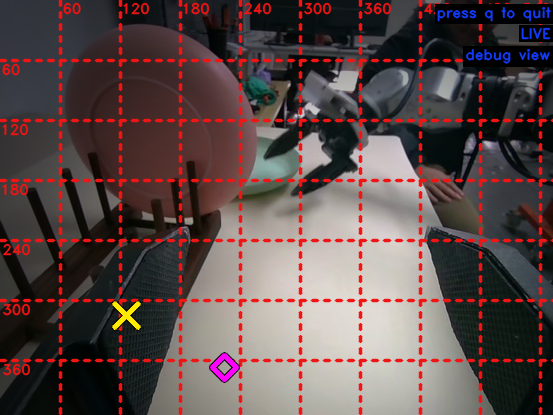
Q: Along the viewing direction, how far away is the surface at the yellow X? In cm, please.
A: About 6 centimetres.
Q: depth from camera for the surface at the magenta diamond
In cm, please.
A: About 24 centimetres.
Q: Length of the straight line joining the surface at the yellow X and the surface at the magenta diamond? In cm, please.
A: About 20 centimetres.
